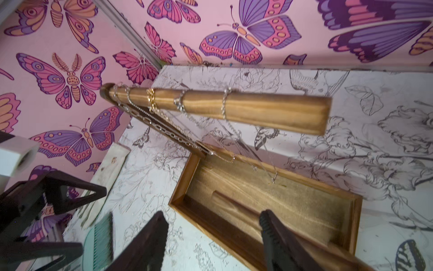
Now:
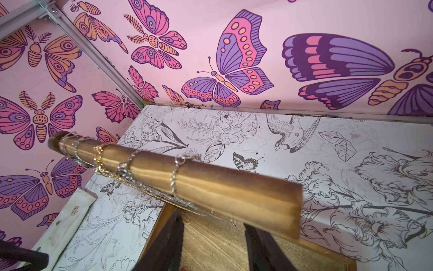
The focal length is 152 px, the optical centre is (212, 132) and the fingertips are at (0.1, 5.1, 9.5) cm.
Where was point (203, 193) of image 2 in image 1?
[249, 110]
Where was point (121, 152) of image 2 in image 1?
[172, 91]
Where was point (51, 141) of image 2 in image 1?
[103, 90]
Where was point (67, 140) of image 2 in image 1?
[117, 88]
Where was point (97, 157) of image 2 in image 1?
[150, 98]
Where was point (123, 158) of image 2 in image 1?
[175, 95]
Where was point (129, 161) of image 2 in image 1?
[181, 97]
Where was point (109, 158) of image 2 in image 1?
[162, 97]
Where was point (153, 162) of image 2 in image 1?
[203, 95]
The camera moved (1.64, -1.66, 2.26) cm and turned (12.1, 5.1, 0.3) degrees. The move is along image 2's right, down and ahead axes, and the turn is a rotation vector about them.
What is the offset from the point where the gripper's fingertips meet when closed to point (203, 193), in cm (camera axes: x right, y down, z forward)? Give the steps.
In image 1: (249, 110)
Lens distortion: small, but non-square pixels can throw off triangulation
Depth ≈ 6.2 cm
Right of the camera ≈ -0.4 cm
Down from the camera ≈ 2.3 cm
Offset = (right, down, depth) − fingertips = (-0.4, 2.3, 6.2) − (0.1, 5.1, 9.5) = (-0.5, -2.8, -3.3) cm
Between the fingers? no
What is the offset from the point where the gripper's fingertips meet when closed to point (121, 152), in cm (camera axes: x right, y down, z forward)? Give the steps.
In image 1: (172, 91)
Lens distortion: small
Corrected for the turn = (172, 91) rotated by (-12.1, -5.1, -0.3) degrees = (159, 124)
Shift in x = 159 − 121 = 38 px
Pixels from centre = 159 − 212 = -53 px
Depth = (focal length × move right − pixels from centre × move ahead) / shift = (152 × 1.64 − (-53) × 2.26) / 38 = (249.28 − (-119.78)) / 38 = 369.06 / 38 = 9.7 cm
Right of the camera = (x − centre x) × depth / focal length = (121 − 212) × 9.7 / 152 = -5.8 cm
Down from the camera = (y − centre y) × depth / focal length = (152 − 132) × 9.7 / 152 = 1.3 cm
Offset = (right, down, depth) − fingertips = (-5.8, 1.3, 9.7) − (0.1, 5.1, 9.5) = (-5.9, -3.8, 0.2) cm
Between the fingers? no
